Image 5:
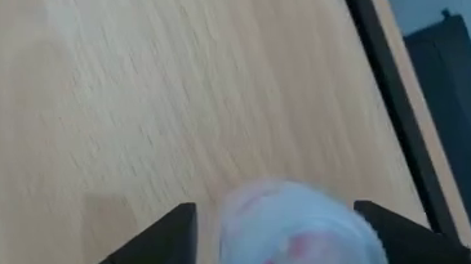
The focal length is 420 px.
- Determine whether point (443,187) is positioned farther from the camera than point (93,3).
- Yes
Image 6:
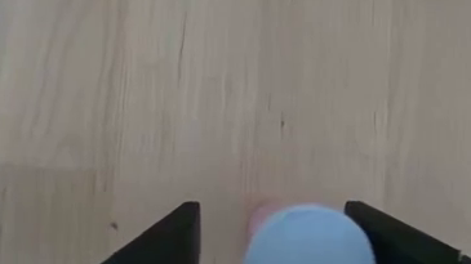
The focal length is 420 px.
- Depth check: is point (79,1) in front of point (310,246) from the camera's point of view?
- No
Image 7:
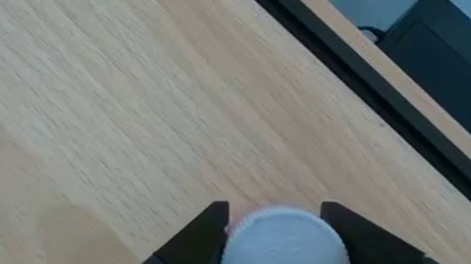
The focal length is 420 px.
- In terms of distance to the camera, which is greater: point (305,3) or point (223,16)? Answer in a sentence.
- As for point (305,3) and point (223,16), the farther away is point (305,3).
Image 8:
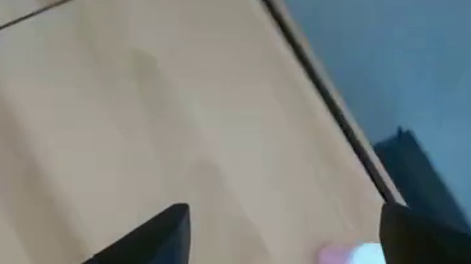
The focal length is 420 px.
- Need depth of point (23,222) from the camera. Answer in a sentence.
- Point (23,222) sits 30.0 centimetres from the camera.
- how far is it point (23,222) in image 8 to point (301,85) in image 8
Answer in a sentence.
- The distance separating point (23,222) in image 8 and point (301,85) in image 8 is roughly 22.6 centimetres.
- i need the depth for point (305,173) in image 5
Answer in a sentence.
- By my estimate, point (305,173) in image 5 is 13.8 centimetres from the camera.
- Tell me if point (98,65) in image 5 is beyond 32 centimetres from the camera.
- No
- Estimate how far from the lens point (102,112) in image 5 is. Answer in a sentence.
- By my estimate, point (102,112) in image 5 is 13.5 centimetres from the camera.
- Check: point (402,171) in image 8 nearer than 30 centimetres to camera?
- No
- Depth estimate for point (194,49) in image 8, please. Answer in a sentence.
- Point (194,49) in image 8 lies at roughly 30.5 centimetres from the camera.
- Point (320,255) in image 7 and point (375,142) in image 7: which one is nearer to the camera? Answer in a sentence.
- Between point (320,255) in image 7 and point (375,142) in image 7, the one more in the foreground is point (320,255) in image 7.
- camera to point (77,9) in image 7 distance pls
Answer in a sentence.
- Point (77,9) in image 7 appears at a camera distance of 14.8 centimetres.
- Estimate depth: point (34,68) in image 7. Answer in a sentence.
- Point (34,68) in image 7 is at a depth of 14.6 centimetres.
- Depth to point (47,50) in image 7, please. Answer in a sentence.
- Point (47,50) in image 7 is at a depth of 14.7 centimetres.
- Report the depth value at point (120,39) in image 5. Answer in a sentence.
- Point (120,39) in image 5 has a depth from the camera of 13.6 centimetres.
